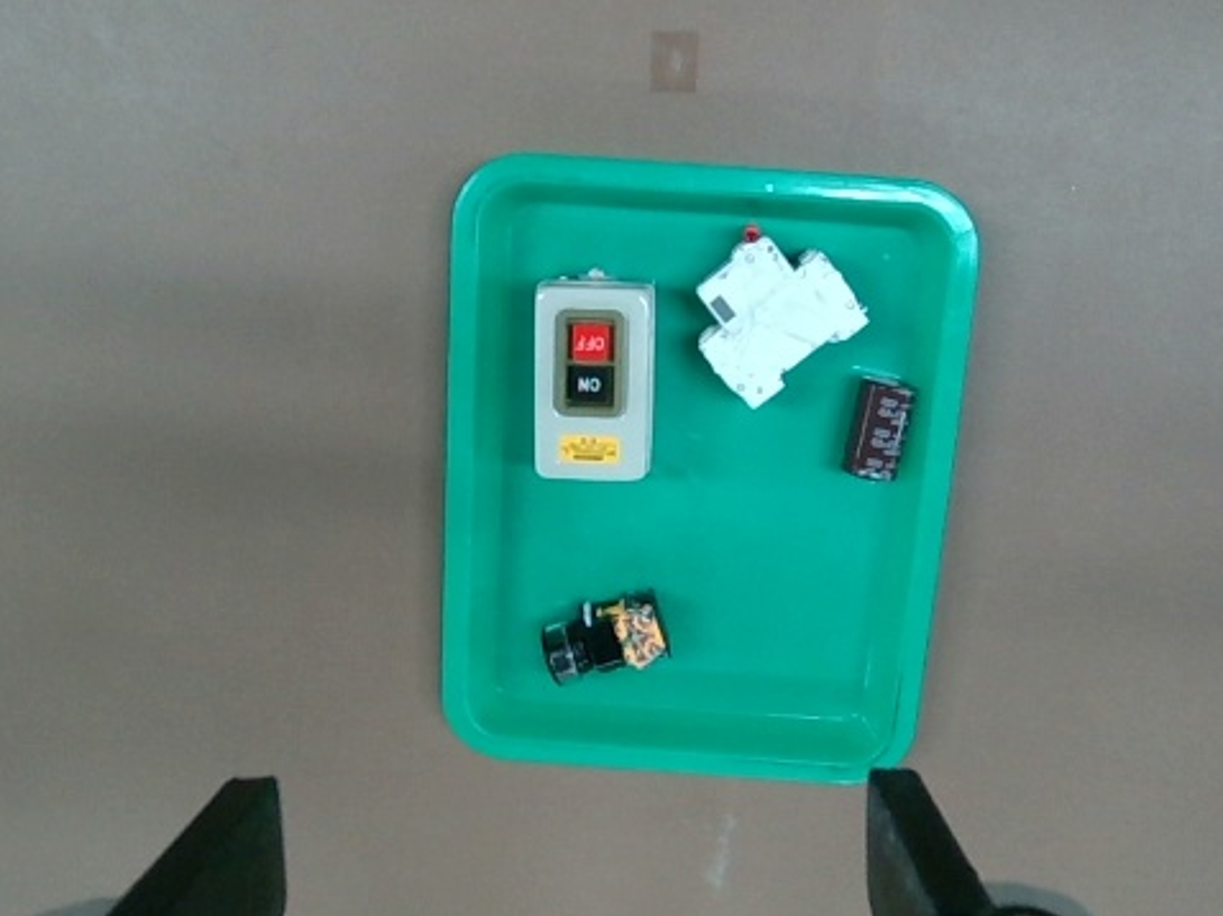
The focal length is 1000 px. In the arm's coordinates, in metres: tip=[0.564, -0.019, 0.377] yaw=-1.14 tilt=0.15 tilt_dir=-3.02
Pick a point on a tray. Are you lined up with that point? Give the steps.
Tray: at (791, 566)
Where the gripper would land: (651, 389)
Error right in the picture ≈ 0.073 m
Error up in the picture ≈ -0.109 m
Picture right, in the arm's axes = (cos(yaw), sin(yaw)) = (cos(-1.14), sin(-1.14)) = (0.418, -0.909)
Picture up, in the arm's axes = (-sin(yaw), cos(yaw)) = (0.909, 0.418)
Move = error right × picture right + error up × picture up = 0.073 × (0.418, -0.909) + (-0.109) × (0.909, 0.418) = (-0.069, -0.112) m
Goal = tip + move = (0.564, -0.019) + (-0.069, -0.112) = (0.495, -0.131) m
Length of the move = √((-0.069)² + (-0.112)²) = 0.132 m
Lined up (within 0.02 m)? 0.132 ≥ 0.02, so no
